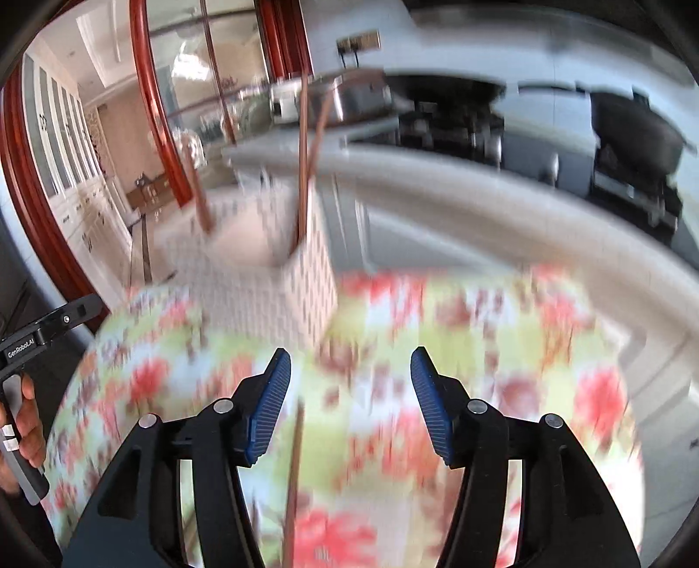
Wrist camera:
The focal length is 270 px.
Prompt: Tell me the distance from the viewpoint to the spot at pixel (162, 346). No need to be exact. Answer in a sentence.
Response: The spot at pixel (162, 346) sits about 30 cm away.

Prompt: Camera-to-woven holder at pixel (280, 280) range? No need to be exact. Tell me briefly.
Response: About 19 cm from the camera.

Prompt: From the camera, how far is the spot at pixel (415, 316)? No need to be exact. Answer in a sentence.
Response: It's 28 cm away.

